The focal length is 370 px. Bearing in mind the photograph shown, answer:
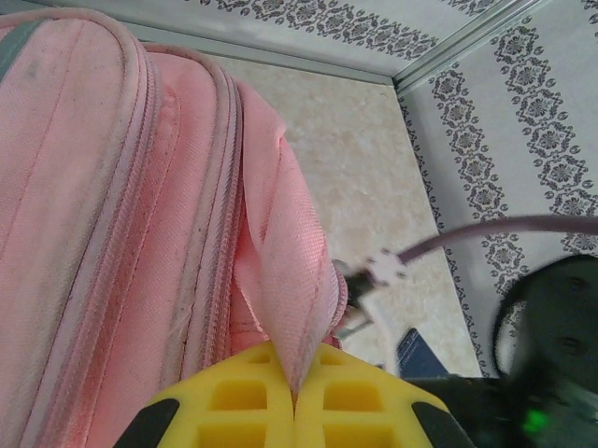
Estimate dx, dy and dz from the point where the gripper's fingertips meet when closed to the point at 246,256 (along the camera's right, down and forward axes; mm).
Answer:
(-14, -26, 11)

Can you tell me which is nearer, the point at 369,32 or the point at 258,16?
the point at 258,16

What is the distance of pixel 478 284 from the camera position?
29.28 inches

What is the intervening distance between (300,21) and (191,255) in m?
0.551

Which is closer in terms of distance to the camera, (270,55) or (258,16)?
(258,16)

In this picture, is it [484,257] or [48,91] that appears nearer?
[48,91]

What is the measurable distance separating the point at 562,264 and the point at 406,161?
606 mm

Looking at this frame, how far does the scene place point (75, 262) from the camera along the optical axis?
0.099 meters

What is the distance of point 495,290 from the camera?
72.1 cm

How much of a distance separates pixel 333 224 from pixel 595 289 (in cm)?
43.1

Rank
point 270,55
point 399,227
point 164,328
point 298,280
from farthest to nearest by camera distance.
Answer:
point 399,227, point 270,55, point 164,328, point 298,280

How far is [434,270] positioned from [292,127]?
0.372 m

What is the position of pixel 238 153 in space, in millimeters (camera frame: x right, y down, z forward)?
(-16, -22, 109)

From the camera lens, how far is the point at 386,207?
64.2 cm

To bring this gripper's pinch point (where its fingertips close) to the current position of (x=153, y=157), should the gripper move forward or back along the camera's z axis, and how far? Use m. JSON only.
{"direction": "forward", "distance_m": 0.020}

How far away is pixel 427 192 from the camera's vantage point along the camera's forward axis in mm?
756

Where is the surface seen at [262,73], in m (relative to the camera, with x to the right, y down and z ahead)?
(-0.046, -0.232, 0.552)

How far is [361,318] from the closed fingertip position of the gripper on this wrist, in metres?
0.112

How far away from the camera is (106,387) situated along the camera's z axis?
0.098 m

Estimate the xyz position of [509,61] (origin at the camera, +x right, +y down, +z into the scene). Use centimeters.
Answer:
(39.1, -29.9, 65.4)

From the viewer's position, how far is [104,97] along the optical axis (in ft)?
0.366

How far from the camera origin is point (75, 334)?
94mm

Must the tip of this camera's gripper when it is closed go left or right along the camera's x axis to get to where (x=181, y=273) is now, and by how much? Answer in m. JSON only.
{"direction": "left", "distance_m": 0.033}

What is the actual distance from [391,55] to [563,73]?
290mm

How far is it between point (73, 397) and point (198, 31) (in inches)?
20.76

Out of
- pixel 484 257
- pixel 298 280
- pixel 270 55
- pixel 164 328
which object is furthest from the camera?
pixel 484 257

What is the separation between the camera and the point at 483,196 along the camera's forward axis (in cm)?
71.8
